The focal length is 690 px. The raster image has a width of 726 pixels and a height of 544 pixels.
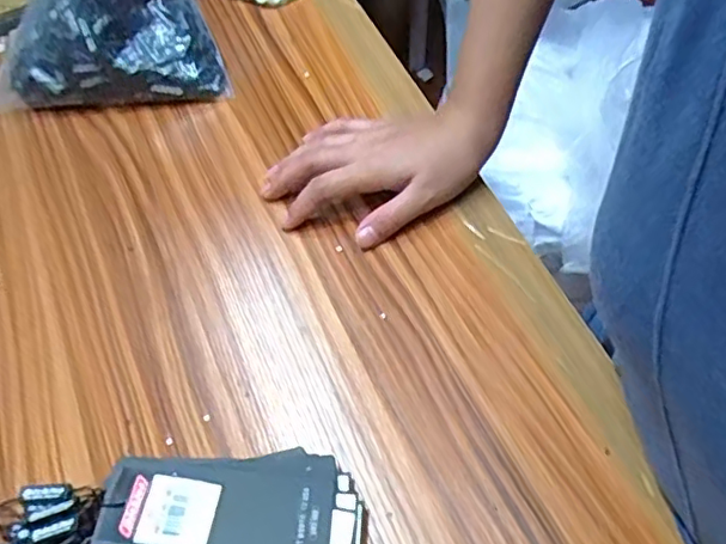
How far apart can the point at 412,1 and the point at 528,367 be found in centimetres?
147.7

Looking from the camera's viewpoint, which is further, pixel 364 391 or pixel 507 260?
pixel 507 260

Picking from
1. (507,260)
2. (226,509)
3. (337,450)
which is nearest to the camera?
(226,509)

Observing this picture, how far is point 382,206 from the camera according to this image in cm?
45.4

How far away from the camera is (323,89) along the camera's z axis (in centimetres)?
58.7

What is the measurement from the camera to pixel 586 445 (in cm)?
36.4

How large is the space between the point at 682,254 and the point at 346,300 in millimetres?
249

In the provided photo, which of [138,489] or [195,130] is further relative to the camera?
[195,130]

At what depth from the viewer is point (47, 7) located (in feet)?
1.792

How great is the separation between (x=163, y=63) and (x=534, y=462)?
403 mm

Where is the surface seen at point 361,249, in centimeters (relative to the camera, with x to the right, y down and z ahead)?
(0.0, -1.5, 46.1)

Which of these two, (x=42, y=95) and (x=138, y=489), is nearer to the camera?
(x=138, y=489)

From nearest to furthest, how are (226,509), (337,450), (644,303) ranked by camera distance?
(644,303) < (226,509) < (337,450)

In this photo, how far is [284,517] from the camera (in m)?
0.341

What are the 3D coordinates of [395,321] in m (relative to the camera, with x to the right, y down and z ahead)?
(0.021, 0.031, 0.428)

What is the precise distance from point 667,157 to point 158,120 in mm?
441

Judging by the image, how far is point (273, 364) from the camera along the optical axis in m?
0.423

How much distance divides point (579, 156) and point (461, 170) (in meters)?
0.638

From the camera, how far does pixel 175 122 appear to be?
572 mm

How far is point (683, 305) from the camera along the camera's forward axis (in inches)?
9.17

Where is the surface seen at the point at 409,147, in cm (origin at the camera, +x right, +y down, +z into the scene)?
(3.1, -8.2, 45.8)

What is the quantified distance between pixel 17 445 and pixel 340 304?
8.17 inches

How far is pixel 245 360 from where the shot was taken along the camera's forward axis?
426 millimetres
